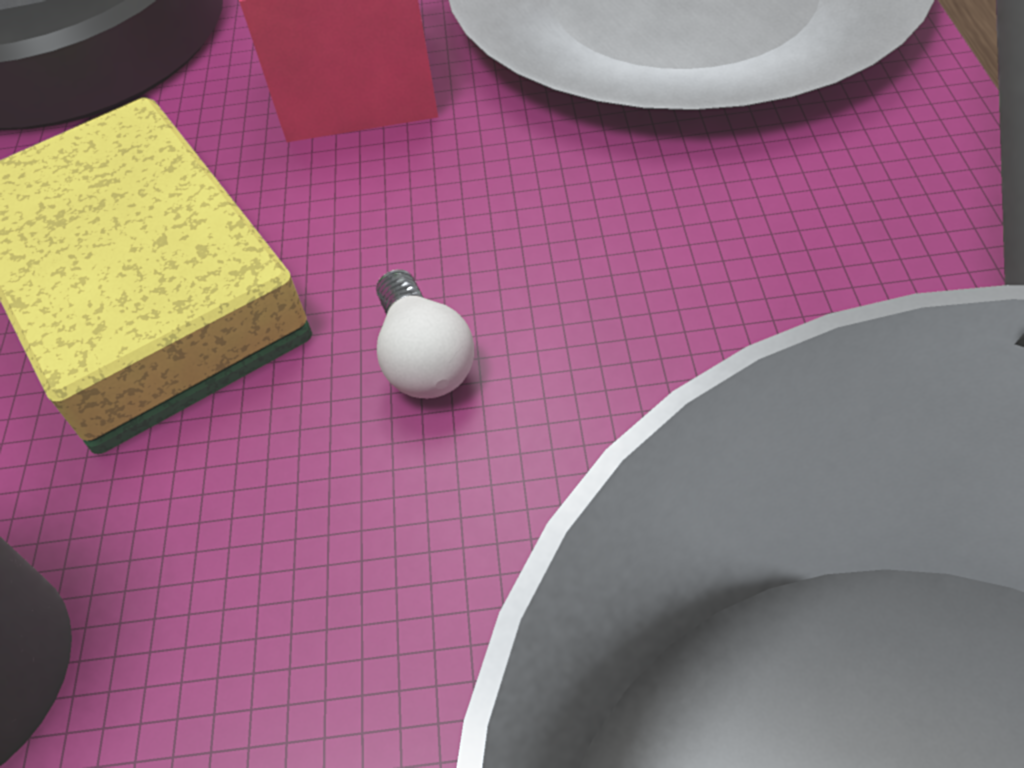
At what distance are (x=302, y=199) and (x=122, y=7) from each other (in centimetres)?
10.2

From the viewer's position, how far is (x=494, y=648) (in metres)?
0.125

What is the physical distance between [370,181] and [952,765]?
0.241 metres

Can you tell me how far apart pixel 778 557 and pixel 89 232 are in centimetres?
21.2

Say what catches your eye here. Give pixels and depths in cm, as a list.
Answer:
- bulb (420, 339): 25.0 cm

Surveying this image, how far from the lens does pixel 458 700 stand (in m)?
0.217

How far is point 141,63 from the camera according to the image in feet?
1.173

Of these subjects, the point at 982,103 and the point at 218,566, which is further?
the point at 982,103

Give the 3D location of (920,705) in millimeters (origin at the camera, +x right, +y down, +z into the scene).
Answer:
(87, 69, 205)

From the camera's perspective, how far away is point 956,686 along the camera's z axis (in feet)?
0.677

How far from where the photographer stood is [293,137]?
34.3 centimetres

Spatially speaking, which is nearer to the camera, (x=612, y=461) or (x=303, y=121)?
(x=612, y=461)

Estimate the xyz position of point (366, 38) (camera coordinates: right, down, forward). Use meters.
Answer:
(-0.048, -0.114, 0.317)

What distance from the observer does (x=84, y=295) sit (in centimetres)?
26.6

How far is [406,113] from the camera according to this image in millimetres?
342

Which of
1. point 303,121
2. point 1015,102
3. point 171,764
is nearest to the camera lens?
point 1015,102

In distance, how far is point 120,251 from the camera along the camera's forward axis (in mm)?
275

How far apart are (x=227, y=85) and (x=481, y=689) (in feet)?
1.012
